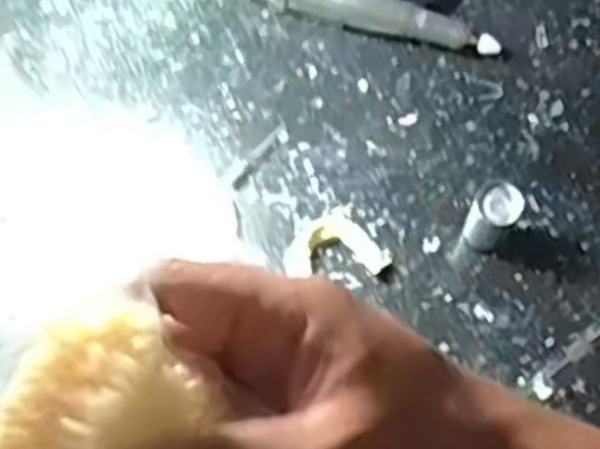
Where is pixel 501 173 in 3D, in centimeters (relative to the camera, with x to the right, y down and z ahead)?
(12.3, -3.1, 56.2)

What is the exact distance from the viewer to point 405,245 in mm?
546

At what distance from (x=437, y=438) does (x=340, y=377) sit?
0.117ft

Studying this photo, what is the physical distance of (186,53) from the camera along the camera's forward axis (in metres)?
0.593

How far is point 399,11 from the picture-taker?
1.889 feet

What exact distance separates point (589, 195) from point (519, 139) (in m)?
0.055

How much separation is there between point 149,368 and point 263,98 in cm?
35.0

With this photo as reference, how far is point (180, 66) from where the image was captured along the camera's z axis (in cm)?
59.1

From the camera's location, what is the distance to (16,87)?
0.583m

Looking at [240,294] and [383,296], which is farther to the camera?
[383,296]

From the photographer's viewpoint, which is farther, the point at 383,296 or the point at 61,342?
the point at 383,296

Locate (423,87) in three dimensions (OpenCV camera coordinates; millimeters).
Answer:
(77, -85, 583)

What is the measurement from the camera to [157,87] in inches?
23.05

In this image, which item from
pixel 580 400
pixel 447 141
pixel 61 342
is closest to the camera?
pixel 61 342

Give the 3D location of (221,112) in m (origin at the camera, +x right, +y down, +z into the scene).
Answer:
(-0.047, -0.068, 0.578)

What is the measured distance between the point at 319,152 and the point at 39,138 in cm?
16.8

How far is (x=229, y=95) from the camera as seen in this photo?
1.911ft

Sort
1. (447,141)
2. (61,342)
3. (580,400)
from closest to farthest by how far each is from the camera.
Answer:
(61,342), (580,400), (447,141)

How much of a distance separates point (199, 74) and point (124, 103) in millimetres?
49

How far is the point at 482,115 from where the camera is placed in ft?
1.888

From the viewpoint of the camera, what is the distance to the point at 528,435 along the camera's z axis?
0.939 feet

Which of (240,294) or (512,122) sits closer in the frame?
(240,294)

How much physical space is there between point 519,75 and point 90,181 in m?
0.272
